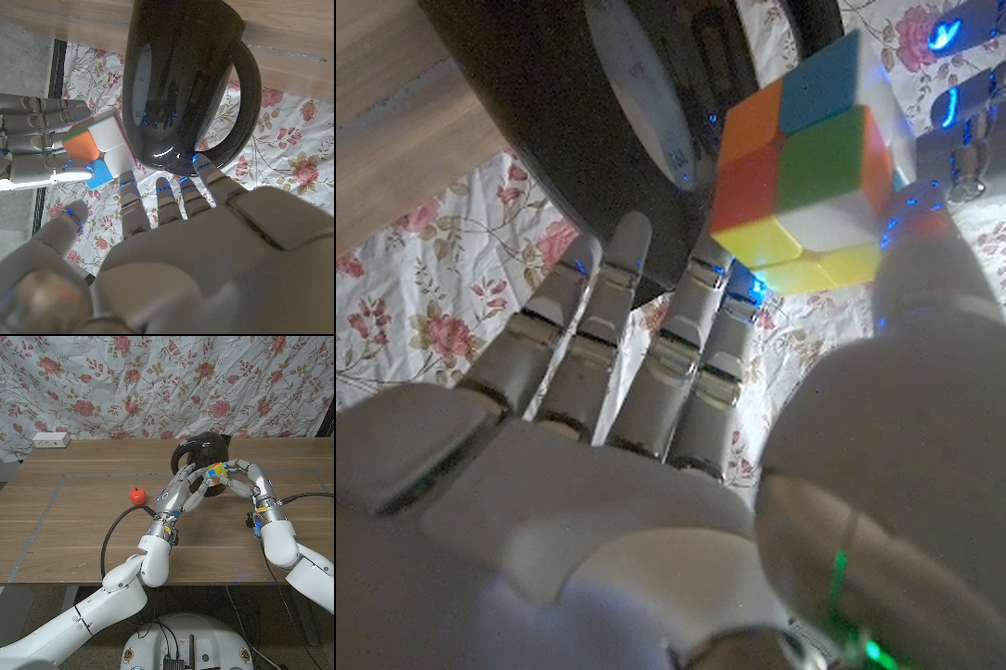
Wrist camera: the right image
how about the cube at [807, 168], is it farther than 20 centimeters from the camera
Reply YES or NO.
NO
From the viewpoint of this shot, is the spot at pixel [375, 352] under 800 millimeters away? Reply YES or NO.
YES
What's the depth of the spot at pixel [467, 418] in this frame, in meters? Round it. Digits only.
0.07
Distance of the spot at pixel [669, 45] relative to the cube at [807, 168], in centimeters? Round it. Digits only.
12
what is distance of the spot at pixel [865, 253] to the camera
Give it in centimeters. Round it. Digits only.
12
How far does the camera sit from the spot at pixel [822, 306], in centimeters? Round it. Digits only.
66
